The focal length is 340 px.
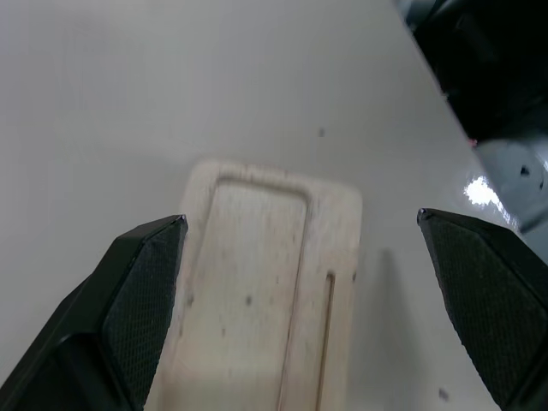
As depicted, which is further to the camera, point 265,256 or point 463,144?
point 463,144

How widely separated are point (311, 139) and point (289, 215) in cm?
3.3

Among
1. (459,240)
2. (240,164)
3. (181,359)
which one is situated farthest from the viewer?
(240,164)

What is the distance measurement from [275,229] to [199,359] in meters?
0.048

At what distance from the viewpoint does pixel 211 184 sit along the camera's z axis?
0.121 metres

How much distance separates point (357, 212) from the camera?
123 mm

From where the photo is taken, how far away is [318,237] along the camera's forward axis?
11.7 centimetres

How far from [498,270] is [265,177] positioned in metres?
0.079

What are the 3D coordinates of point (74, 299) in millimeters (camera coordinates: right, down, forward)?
(-37, 17, 62)

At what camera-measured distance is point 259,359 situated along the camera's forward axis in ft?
0.341

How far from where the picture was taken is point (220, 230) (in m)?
0.116

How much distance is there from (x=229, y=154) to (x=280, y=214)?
3.0 cm

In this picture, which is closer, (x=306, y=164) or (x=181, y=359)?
(x=181, y=359)

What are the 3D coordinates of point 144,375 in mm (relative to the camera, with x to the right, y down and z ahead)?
(-27, 35, 68)

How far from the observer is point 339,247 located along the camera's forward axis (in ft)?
0.382

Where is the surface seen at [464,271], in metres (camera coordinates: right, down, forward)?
(0.044, 0.015, 0.078)

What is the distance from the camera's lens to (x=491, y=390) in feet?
0.220

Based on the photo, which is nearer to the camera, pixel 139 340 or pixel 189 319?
pixel 139 340

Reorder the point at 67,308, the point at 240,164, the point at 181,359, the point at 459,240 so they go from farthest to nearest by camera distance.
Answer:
the point at 240,164 > the point at 181,359 > the point at 459,240 > the point at 67,308

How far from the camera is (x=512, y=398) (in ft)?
0.203

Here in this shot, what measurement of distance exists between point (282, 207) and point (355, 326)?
0.047 metres

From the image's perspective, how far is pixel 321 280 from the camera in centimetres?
11.3

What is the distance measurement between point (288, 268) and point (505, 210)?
9.4 centimetres
